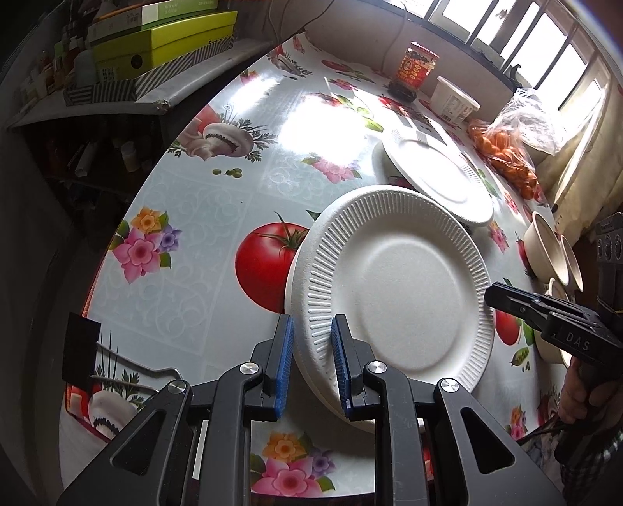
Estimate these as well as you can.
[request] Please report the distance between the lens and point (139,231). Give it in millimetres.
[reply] about 138mm
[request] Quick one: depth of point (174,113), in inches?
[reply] about 10.6in
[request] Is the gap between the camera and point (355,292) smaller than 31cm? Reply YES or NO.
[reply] YES
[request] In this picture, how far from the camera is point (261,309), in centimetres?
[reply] about 14.1cm
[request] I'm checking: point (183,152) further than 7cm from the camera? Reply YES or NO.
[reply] YES
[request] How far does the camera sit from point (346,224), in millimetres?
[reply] about 149mm
